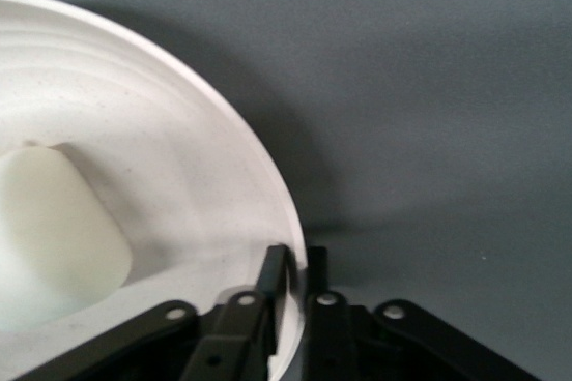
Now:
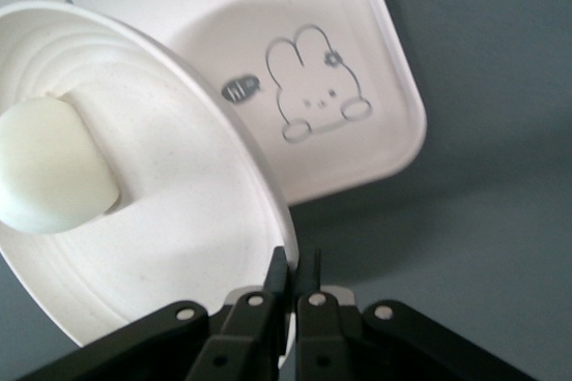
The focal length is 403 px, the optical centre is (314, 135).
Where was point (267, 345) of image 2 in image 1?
on the gripper
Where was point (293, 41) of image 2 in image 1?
out of view
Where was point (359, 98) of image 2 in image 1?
out of view
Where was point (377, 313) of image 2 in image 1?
on the gripper
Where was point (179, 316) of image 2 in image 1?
on the gripper
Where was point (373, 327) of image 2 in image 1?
on the gripper
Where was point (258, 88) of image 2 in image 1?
out of view
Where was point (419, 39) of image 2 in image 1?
out of view
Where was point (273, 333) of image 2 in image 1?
on the gripper
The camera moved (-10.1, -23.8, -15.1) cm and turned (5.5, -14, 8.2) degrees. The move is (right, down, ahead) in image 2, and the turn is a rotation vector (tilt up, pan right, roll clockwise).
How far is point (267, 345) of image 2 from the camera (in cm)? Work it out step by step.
Match in image 1: it moves with the camera, so can't triangulate
Depth by eye ≈ 10.8 cm
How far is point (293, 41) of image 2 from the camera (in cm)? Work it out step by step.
Match in image 1: out of view, so can't triangulate
Depth by eye ≈ 24.1 cm
